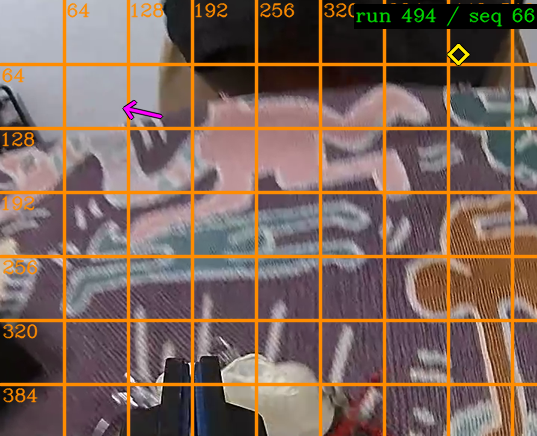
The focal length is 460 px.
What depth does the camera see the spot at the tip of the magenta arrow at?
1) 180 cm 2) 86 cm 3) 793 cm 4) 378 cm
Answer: 1
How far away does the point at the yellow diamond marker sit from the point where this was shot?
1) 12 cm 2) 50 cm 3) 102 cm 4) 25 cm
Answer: 2
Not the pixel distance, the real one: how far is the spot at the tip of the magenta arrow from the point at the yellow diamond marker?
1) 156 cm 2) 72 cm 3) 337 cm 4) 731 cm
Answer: 1
